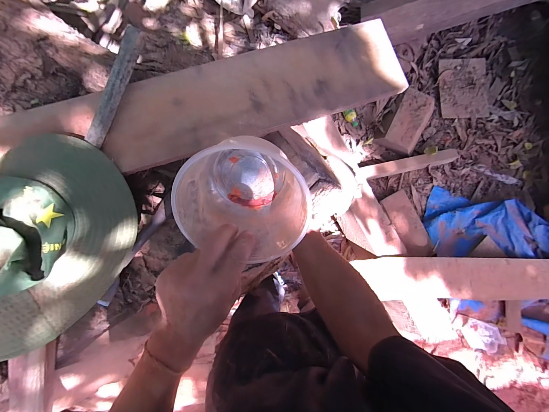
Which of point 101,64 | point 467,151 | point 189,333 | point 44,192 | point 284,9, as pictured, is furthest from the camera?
point 467,151

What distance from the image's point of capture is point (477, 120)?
1429 millimetres

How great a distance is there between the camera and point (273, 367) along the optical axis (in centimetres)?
41.3

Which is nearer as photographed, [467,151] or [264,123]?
[264,123]

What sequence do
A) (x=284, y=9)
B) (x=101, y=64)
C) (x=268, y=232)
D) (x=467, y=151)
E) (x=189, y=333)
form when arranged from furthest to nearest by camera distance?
1. (x=467, y=151)
2. (x=284, y=9)
3. (x=101, y=64)
4. (x=268, y=232)
5. (x=189, y=333)

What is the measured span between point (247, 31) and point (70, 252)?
1.575 metres

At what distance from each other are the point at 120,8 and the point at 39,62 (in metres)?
1.047

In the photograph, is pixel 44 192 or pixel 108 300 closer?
pixel 44 192

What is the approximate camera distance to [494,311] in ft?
4.077

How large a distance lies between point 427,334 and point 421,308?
17.6cm

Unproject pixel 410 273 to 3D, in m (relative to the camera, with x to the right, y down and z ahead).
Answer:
(0.621, 0.309, 1.108)

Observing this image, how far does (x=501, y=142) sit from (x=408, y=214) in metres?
0.760

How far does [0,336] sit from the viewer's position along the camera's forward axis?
0.337m

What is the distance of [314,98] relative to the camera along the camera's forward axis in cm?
49.4

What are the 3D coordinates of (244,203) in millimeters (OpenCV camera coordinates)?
(-41, -4, 331)

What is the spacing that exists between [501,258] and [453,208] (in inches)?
12.58

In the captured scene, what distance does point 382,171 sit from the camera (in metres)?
1.324

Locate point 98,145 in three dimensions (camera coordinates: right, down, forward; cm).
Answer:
(-31.4, -10.8, 43.2)

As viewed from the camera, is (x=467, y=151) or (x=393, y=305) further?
(x=467, y=151)

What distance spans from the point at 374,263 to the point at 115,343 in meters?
0.990

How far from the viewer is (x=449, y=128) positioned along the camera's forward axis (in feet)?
4.678

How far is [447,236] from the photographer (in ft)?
4.289

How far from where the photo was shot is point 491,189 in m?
1.343
